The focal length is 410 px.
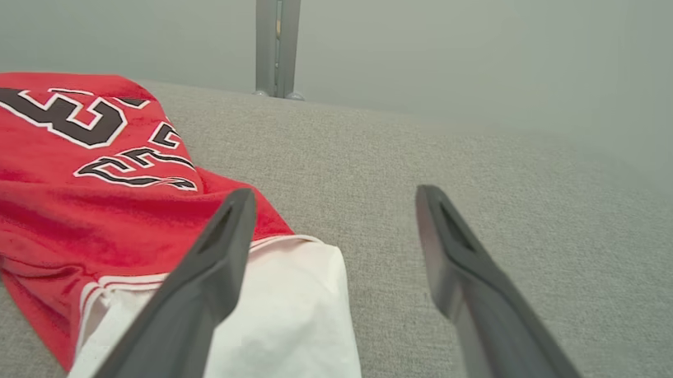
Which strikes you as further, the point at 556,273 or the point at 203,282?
the point at 556,273

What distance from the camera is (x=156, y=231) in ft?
0.708

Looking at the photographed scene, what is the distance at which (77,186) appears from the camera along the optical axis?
21.1 centimetres

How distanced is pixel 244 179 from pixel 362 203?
0.299 ft

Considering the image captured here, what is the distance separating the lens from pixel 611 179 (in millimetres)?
408

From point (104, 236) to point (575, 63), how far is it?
0.804 m

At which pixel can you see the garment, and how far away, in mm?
[0,177], 217 mm

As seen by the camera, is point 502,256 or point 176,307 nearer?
point 176,307

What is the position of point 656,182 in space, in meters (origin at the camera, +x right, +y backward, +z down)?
(0.678, -0.873, -0.014)

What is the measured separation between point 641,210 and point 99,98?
0.456 metres

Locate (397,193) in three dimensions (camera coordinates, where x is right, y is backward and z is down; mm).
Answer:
(48, -324, 3)

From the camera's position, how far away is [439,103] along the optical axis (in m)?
0.781

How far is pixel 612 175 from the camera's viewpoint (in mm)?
418

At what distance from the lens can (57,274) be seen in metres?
0.186

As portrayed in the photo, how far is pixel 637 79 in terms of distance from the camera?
0.746m

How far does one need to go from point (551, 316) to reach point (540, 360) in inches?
8.43

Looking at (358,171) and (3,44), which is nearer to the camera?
(358,171)

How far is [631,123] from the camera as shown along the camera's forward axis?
0.799 m
